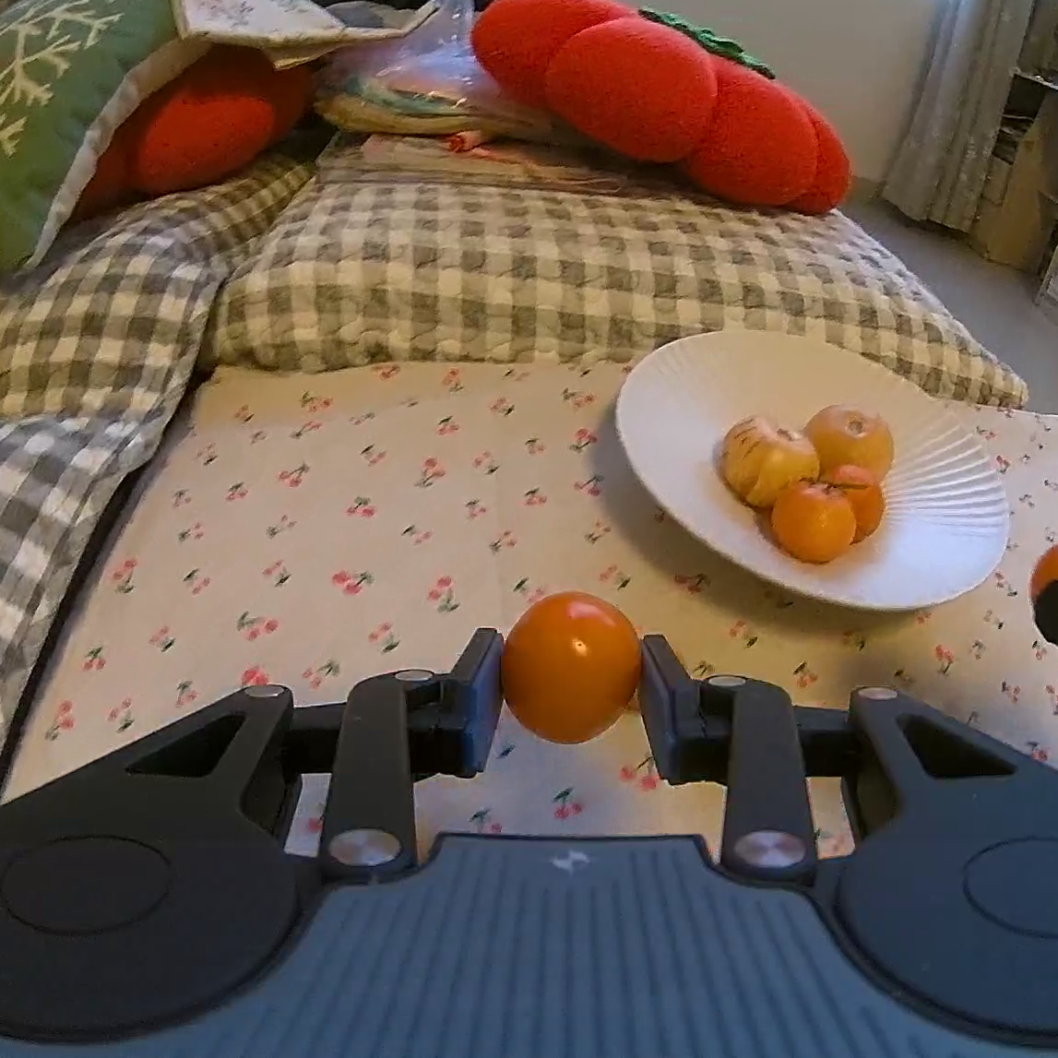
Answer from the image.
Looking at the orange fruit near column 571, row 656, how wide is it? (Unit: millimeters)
29 mm.
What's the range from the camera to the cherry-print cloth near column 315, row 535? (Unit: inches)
12.2 in.
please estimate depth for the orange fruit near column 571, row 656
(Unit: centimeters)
13.8 cm.
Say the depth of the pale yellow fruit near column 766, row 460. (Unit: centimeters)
31.8 cm.
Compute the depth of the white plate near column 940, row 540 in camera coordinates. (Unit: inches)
12.2 in.
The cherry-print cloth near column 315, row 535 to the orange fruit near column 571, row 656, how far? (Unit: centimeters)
20.9 cm.
